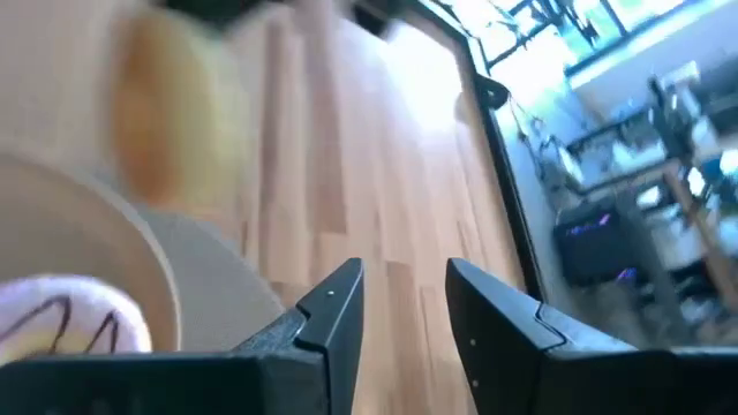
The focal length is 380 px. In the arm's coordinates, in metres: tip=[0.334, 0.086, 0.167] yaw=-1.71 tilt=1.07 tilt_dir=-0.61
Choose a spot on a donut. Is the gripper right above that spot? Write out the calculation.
Donut: at (67, 315)
Where the gripper would land: (210, 354)
Error right in the picture ≈ -0.075 m
Error up in the picture ≈ 0.005 m
Picture right, in the arm's axes = (cos(yaw), sin(yaw)) = (cos(-1.71), sin(-1.71)) = (-0.139, -0.990)
Picture up, in the arm's axes = (-sin(yaw), cos(yaw)) = (0.990, -0.139)
Move = error right * picture right + error up * picture up = -0.075 * (-0.139, -0.990) + 0.005 * (0.990, -0.139) = (0.015, 0.074) m
Target = tip + move = (0.334, 0.086) + (0.015, 0.074) = (0.349, 0.160) m
Distance to move = sqrt(0.015^2 + 0.074^2) = 0.076 m
Lined up (within 0.02 m)? 0.076 >= 0.02, so no
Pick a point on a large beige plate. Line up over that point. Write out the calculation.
Large beige plate: at (75, 232)
Where the gripper would land: (210, 354)
Error right in the picture ≈ -0.087 m
Error up in the picture ≈ 0.054 m
Picture right, in the arm's axes = (cos(yaw), sin(yaw)) = (cos(-1.71), sin(-1.71)) = (-0.139, -0.990)
Picture up, in the arm's axes = (-sin(yaw), cos(yaw)) = (0.990, -0.139)
Move = error right * picture right + error up * picture up = -0.087 * (-0.139, -0.990) + 0.054 * (0.990, -0.139) = (0.066, 0.079) m
Target = tip + move = (0.334, 0.086) + (0.066, 0.079) = (0.400, 0.165) m
Distance to move = sqrt(0.066^2 + 0.079^2) = 0.103 m
Lined up to begin with (within 0.02 m)? 0.103 >= 0.02, so no
